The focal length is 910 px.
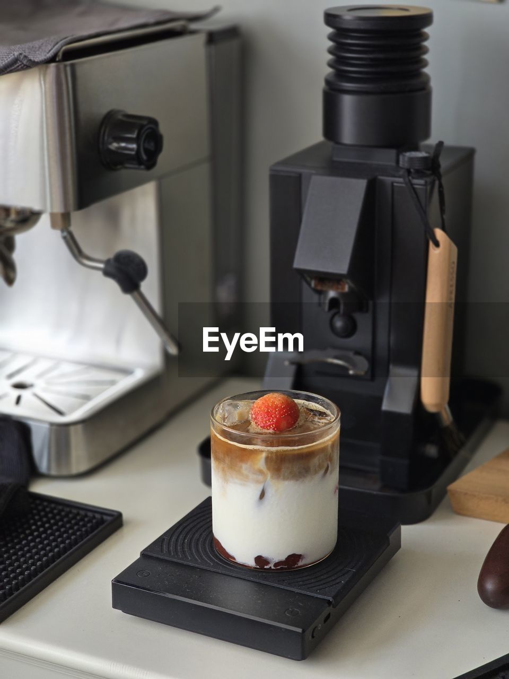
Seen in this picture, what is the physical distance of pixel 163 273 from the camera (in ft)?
3.65

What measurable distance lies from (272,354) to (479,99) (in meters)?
0.41

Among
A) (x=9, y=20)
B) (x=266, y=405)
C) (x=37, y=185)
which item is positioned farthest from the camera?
(x=9, y=20)

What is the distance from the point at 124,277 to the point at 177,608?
376mm

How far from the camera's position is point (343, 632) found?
751 millimetres

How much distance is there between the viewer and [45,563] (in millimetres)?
828

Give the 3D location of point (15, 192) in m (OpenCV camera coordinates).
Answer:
(-0.24, -0.15, 0.92)

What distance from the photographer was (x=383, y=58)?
2.92 feet

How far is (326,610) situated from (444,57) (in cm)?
70

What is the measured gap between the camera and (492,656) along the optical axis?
726 mm

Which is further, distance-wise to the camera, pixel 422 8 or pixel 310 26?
pixel 310 26

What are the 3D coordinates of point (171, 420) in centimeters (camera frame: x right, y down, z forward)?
(-11, 10, 117)

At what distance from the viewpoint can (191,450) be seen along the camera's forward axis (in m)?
1.09

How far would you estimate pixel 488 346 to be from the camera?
120cm

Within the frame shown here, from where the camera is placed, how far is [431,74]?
3.70 ft

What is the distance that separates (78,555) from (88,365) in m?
0.35

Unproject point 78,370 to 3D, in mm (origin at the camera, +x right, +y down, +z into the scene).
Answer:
(-221, 39, 1141)

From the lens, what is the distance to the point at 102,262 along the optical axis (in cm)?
98

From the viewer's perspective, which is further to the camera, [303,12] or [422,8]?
[303,12]

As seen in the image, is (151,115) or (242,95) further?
(242,95)

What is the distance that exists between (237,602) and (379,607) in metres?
0.13

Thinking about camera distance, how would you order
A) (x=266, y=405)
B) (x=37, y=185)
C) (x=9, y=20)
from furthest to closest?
1. (x=9, y=20)
2. (x=37, y=185)
3. (x=266, y=405)

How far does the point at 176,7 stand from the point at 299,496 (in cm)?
78
